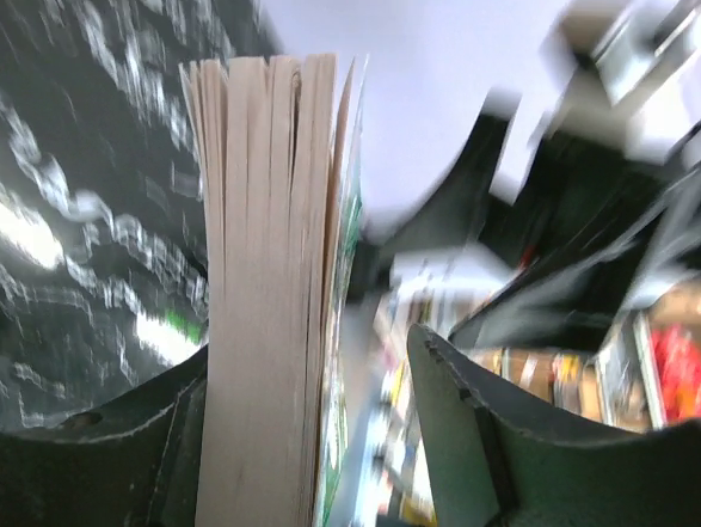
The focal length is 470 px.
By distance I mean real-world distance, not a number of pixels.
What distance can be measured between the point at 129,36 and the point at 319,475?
1.357 feet

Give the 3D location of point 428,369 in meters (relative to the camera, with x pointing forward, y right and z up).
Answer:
(0.113, 0.019, -0.026)

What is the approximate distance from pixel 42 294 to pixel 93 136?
126 mm

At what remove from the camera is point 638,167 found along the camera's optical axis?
0.217 metres

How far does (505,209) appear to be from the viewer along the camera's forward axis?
1.011 feet

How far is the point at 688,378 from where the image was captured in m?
3.410

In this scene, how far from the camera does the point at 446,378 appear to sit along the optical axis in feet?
0.316

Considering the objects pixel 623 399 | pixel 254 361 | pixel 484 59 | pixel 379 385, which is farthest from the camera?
pixel 623 399

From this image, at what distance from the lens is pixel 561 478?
0.051 m

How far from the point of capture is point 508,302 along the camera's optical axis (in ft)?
0.717

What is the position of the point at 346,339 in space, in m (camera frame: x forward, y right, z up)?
(0.801, -0.006, -0.132)

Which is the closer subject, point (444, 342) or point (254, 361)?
point (254, 361)

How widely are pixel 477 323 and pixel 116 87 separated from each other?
340mm

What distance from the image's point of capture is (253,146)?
103mm

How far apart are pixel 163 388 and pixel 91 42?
0.367 meters

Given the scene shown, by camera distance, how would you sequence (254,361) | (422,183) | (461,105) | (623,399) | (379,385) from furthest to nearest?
1. (623,399)
2. (379,385)
3. (422,183)
4. (461,105)
5. (254,361)

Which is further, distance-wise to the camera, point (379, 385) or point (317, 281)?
point (379, 385)

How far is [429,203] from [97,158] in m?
0.254

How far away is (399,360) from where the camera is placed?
949 millimetres

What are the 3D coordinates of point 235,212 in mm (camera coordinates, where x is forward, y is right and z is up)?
(102, -25, 11)

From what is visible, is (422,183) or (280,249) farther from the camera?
(422,183)

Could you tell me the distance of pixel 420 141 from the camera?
2.571 ft

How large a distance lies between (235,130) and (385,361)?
0.872 m
